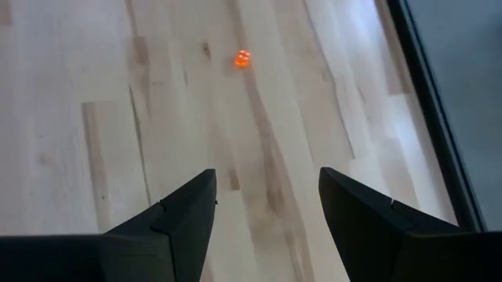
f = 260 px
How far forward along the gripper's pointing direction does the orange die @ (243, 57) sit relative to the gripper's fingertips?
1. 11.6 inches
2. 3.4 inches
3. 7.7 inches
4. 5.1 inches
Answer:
3.
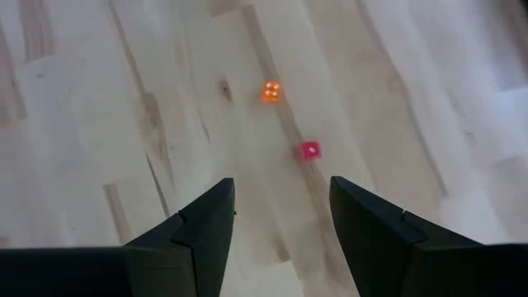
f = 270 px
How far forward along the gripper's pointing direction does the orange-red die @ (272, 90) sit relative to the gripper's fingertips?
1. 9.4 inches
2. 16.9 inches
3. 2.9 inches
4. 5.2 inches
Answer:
4.
